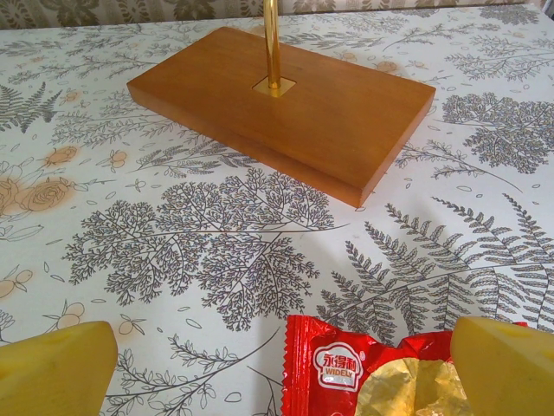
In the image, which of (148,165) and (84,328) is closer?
(84,328)

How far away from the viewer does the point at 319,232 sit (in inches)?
7.60

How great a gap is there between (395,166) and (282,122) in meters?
0.081

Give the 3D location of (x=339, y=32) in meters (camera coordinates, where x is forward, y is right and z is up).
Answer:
(0.350, 0.063, 0.183)

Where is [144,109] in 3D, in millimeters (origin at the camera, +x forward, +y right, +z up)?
(278, -112, 81)

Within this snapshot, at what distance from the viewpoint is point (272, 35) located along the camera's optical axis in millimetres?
228

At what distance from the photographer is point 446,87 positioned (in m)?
0.278

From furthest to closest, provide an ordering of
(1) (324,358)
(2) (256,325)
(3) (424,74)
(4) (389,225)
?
(3) (424,74) > (4) (389,225) > (2) (256,325) > (1) (324,358)

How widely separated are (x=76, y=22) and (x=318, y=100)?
0.349 m

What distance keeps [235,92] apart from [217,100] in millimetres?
16

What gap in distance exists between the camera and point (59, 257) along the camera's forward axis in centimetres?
19.0

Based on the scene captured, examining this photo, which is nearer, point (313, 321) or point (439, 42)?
point (313, 321)

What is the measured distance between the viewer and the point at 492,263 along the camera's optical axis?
0.575 ft

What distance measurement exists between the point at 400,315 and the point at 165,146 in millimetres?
191

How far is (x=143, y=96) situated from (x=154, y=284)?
0.165 meters

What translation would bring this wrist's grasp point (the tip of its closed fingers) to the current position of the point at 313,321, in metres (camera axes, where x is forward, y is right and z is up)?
(0.047, 0.013, -0.011)

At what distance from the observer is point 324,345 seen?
13.4 cm

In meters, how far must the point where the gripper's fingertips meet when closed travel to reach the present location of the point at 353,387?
0.052

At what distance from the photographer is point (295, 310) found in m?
0.165

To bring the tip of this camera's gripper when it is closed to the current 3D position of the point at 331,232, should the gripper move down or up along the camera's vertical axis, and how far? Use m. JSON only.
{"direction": "up", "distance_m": 0.021}

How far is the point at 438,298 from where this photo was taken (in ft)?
0.541

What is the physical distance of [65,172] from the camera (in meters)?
0.235

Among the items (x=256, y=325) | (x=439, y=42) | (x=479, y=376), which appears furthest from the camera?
(x=439, y=42)

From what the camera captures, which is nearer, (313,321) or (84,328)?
(84,328)

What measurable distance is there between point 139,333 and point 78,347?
0.089 metres

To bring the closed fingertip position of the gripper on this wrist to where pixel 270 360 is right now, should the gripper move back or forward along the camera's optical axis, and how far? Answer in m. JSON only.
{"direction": "forward", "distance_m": 0.057}

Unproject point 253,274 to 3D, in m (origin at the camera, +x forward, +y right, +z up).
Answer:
(0.178, -0.014, -0.035)
